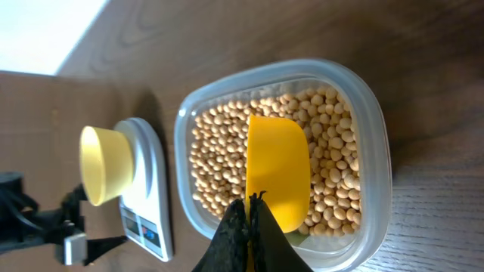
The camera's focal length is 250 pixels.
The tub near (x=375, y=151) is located 67 millimetres from the end effector's fingertips.
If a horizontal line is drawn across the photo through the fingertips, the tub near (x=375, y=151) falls above it.
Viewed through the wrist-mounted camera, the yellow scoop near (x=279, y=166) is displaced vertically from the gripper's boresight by 12 millimetres up.
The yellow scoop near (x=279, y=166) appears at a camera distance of 112 millimetres.
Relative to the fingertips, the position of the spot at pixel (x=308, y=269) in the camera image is lower.
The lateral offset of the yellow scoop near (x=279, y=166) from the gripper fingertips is 18 millimetres right.
